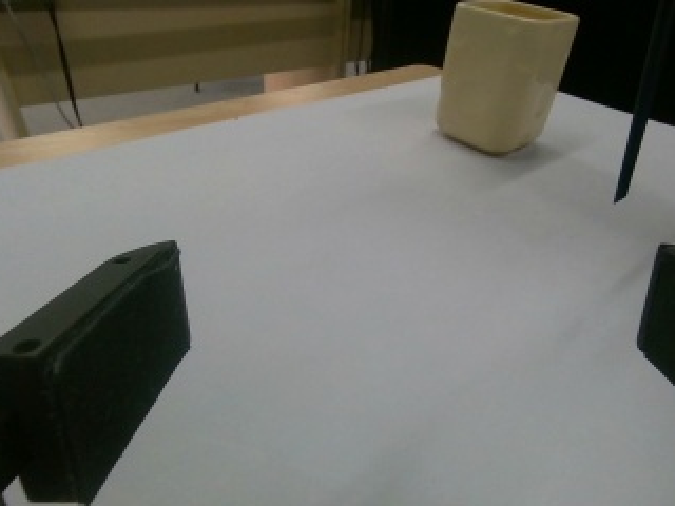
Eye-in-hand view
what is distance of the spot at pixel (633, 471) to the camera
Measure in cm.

Looks like 17.0cm.

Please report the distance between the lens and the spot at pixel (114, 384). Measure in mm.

Maybe 72mm.

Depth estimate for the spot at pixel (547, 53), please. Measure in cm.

The depth is 34.5cm.

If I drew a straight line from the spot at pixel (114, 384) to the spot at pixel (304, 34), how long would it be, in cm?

Approximately 191.5cm.

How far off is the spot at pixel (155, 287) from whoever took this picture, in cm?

That's 8.3cm.

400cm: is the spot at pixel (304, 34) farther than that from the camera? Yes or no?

no

